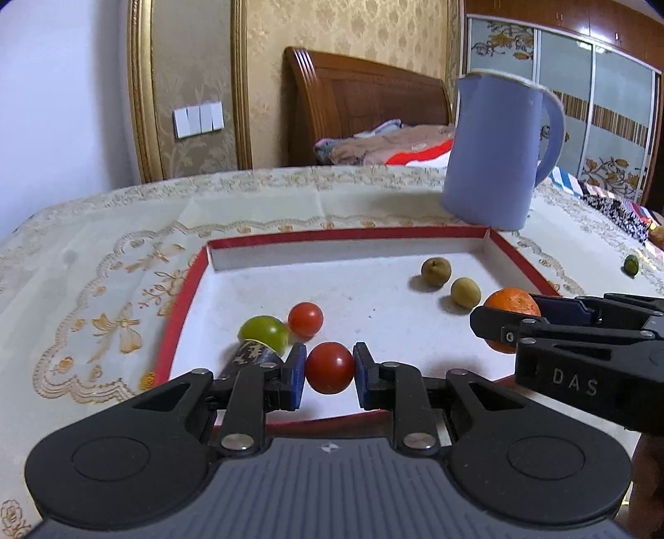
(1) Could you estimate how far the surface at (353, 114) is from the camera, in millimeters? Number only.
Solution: 1305
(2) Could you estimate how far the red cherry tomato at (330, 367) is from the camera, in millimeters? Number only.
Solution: 127
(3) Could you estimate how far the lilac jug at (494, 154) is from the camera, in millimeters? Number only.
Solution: 371
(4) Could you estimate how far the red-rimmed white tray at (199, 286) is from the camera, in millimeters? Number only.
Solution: 261
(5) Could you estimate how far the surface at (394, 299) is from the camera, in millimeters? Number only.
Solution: 275
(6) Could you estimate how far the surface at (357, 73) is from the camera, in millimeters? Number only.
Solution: 1280
